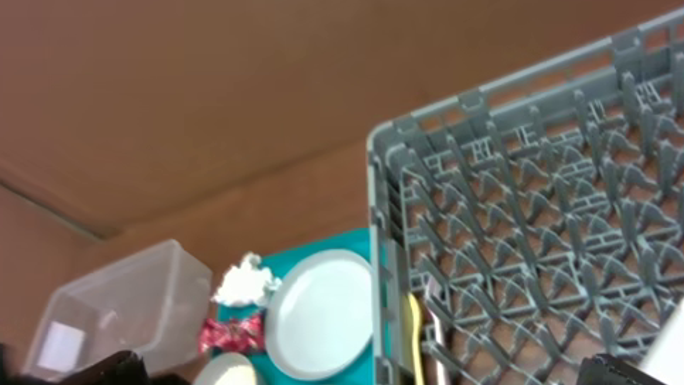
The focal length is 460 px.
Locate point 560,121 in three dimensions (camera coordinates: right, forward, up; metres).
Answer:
(0.295, 0.610, 0.097)

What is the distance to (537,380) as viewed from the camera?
449 millimetres

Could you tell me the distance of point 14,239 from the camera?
101.8cm

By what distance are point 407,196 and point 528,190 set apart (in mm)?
165

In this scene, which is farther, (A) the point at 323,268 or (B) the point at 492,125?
(A) the point at 323,268

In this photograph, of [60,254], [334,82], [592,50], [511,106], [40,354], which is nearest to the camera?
[592,50]

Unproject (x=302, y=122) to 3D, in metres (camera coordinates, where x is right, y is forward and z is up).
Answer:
(-0.067, 0.804, 0.121)

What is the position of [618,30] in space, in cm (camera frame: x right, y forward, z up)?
(39.5, 64.3, 23.2)

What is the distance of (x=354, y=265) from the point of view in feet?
2.164

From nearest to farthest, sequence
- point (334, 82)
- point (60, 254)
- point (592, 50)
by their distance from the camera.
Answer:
point (592, 50), point (334, 82), point (60, 254)

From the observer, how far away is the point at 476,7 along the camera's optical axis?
0.629m

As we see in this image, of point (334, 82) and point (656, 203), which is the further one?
point (334, 82)

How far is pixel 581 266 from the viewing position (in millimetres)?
482

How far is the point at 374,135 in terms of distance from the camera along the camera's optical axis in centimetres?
64.9

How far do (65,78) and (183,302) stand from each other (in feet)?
1.333

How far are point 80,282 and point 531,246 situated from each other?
777mm

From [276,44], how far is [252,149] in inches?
9.20

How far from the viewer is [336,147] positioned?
0.844 metres

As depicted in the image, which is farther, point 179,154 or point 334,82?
point 179,154

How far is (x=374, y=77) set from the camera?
72.6 centimetres

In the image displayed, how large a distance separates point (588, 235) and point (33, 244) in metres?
1.115

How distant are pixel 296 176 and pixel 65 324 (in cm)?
50.6

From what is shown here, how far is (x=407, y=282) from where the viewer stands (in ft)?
1.855
